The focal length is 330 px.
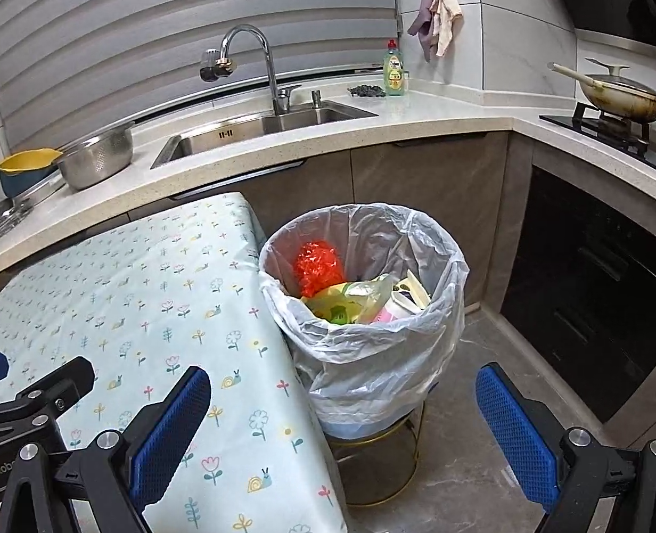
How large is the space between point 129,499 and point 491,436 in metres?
1.070

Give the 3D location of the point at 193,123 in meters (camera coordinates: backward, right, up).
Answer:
(-1.029, -0.481, 0.510)

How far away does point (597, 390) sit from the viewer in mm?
696

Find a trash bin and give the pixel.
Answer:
(369, 346)

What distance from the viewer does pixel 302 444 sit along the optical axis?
0.705ft

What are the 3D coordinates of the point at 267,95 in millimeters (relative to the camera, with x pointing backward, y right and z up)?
(-1078, -225, 625)

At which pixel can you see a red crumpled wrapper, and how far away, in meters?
(318, 266), 0.448 meters

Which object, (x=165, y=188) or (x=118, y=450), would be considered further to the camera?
(x=165, y=188)

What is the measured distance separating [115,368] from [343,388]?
24.9cm

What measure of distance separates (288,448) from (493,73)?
1.108m

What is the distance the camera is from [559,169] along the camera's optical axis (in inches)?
26.95

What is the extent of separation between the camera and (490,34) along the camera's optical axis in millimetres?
740

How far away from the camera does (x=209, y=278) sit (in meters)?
0.394

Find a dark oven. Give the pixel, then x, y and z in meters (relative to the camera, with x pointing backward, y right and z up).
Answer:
[603, 293], at (-0.644, 0.723, -0.063)

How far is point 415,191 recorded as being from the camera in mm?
822

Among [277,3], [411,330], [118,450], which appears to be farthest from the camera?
[277,3]

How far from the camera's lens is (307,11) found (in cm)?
96.8

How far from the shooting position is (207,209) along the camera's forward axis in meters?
0.578

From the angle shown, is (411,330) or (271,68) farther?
(271,68)

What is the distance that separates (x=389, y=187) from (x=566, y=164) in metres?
0.482
